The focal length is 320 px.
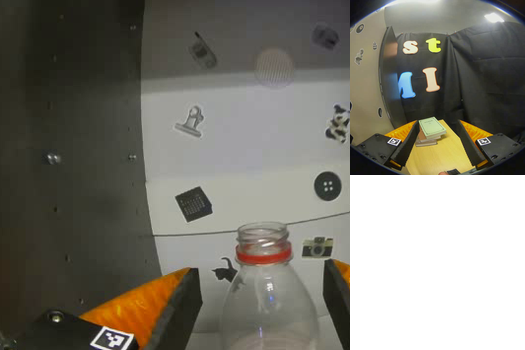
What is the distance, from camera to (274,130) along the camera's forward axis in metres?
0.39

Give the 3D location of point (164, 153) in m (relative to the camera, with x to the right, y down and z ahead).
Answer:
(-0.014, -0.031, 0.407)

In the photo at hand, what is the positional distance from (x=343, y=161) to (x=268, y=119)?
121 mm

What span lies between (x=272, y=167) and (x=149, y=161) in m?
0.16

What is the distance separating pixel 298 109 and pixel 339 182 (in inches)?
4.93

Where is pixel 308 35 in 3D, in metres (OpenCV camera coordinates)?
(0.178, -0.215, 0.361)

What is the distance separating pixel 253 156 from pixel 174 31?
0.728 feet

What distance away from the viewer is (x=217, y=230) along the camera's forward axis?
397 millimetres

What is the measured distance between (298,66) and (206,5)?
0.540 feet

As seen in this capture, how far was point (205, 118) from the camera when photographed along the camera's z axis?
1.312 feet

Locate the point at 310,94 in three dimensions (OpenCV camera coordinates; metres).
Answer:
(0.178, -0.120, 0.375)

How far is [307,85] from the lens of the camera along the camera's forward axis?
1.225 ft

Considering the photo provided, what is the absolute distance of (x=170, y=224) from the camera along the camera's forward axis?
0.40m

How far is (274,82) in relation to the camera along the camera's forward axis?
14.90 inches

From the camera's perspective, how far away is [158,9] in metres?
0.38

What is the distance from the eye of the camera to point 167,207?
0.40 meters

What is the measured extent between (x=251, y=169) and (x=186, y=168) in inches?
3.31

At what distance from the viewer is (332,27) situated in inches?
13.87
